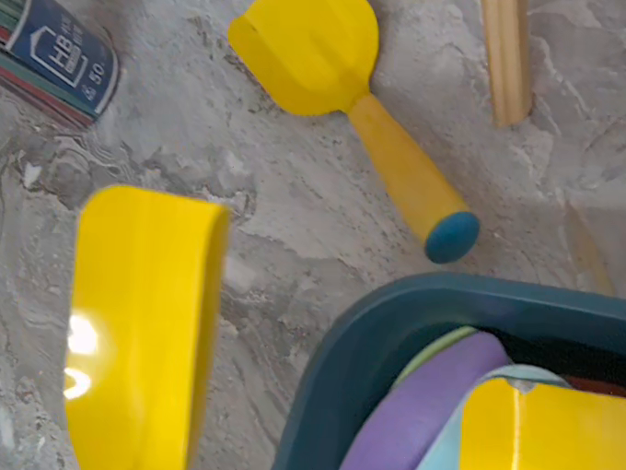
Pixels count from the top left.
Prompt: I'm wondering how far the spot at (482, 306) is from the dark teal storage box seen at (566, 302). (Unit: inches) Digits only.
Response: 1.2

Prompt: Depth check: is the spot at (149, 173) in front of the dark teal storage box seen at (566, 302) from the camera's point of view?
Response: nope

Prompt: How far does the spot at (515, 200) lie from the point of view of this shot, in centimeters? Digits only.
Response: 27.2

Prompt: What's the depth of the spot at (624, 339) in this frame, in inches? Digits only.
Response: 7.0

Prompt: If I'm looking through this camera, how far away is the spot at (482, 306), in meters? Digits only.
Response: 0.203

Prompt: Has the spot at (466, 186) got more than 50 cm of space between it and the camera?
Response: nope

